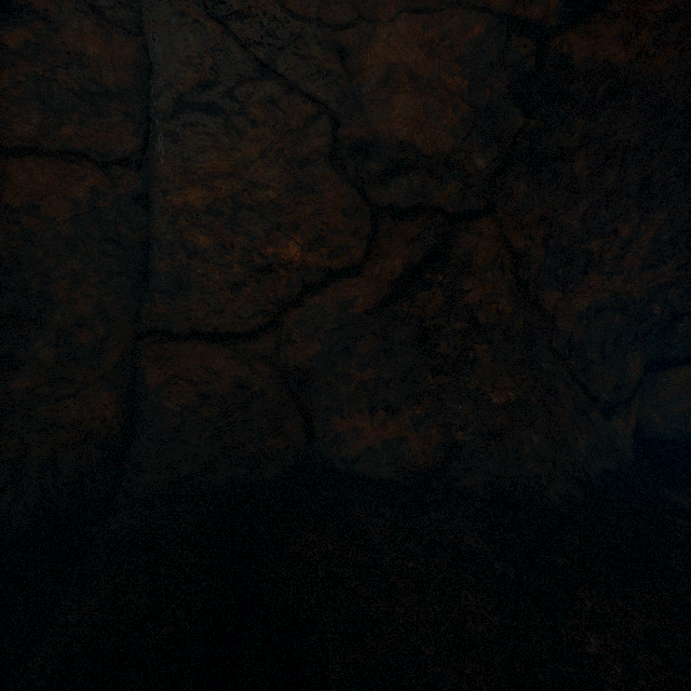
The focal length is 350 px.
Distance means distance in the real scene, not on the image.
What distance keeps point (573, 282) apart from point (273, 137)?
140 inches

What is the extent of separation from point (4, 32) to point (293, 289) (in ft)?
7.94

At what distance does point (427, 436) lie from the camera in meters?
3.33

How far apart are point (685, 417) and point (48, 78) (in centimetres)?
762

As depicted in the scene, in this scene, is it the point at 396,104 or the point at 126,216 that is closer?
the point at 126,216

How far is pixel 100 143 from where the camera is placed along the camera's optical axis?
2527mm

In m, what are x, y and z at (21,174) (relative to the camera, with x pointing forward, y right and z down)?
(2.39, -2.25, -1.19)

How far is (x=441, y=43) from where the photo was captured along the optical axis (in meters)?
2.79

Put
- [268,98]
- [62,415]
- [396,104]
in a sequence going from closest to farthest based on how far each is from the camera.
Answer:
[62,415]
[268,98]
[396,104]

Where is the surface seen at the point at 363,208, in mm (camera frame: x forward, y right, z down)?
(2941, 152, -1163)

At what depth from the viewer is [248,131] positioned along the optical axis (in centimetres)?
264

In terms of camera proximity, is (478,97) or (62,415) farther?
(478,97)

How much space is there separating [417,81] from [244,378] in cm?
286

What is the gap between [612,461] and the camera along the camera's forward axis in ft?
12.6

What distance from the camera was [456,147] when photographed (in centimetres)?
318

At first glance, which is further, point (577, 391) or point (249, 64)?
point (577, 391)

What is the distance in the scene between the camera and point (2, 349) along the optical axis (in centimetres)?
253

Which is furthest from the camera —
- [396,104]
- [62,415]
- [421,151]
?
[421,151]

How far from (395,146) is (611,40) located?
1.88m

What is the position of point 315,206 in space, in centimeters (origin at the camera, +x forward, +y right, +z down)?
(276, -24, -111)

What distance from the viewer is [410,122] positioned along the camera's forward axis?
301 cm

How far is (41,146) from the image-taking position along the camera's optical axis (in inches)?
94.8

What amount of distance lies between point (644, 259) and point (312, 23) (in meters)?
4.25
